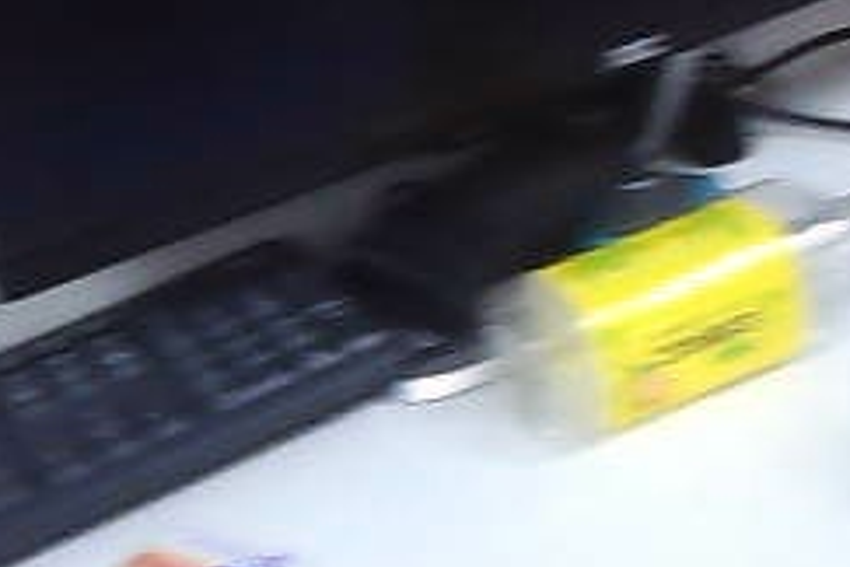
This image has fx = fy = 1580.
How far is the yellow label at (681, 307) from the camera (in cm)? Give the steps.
Actual size ≈ 8.3 cm
Endpoints: (588, 346), (795, 261)
Size in the image = sqrt((795 - 588)^2 + (346 - 261)^2) = 224 px
Depth = focal length * actual size / size in the image = 1580 * 8.3 / 224 = 58.5 cm
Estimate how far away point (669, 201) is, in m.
0.638
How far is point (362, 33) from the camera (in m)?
0.601
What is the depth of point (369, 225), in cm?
68.7
